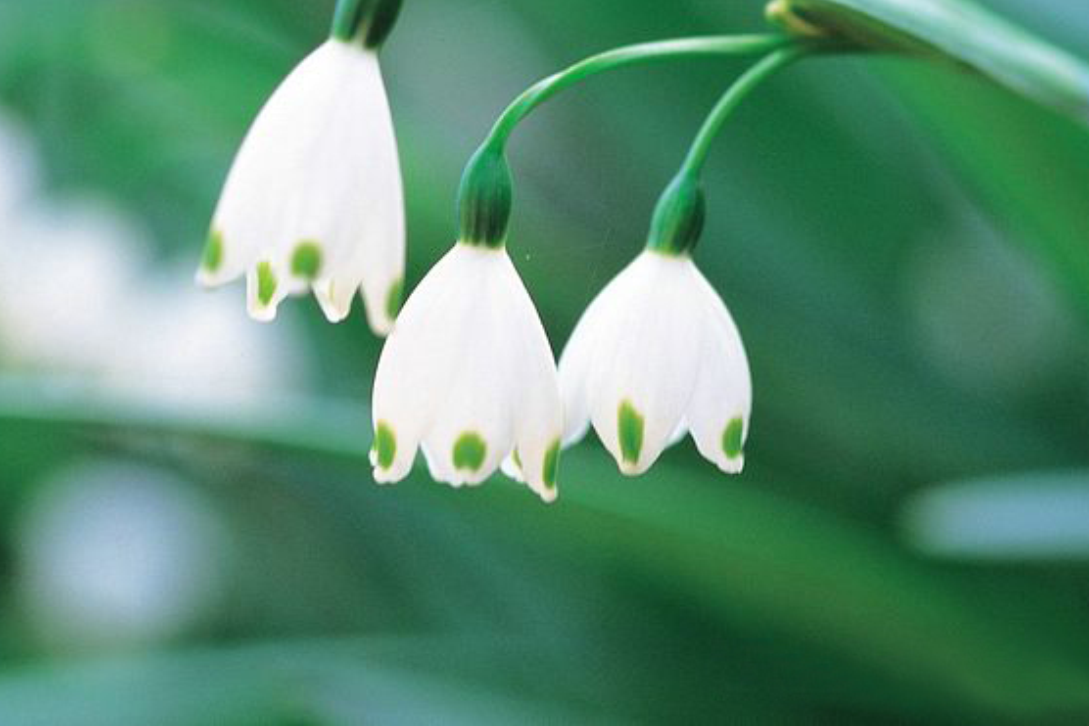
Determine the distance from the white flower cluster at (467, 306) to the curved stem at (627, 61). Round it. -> Looks like 0.02 metres.
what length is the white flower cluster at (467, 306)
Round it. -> 0.04 metres end to end.
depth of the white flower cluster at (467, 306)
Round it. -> About 0.21 metres from the camera.
